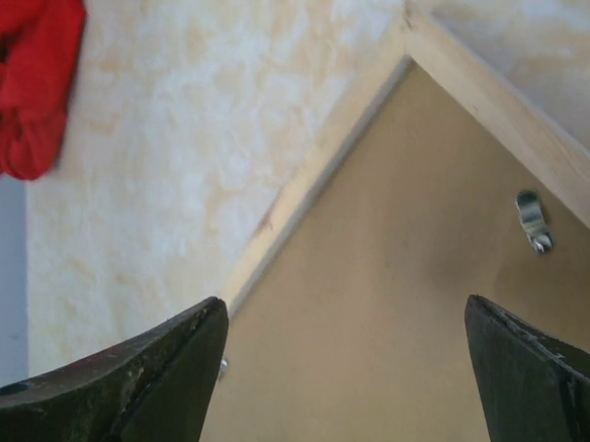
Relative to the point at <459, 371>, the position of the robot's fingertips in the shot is higher.
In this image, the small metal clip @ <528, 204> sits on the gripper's right.
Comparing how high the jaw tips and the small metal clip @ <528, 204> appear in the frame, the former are lower.
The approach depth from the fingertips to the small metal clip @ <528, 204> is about 3.6 cm.
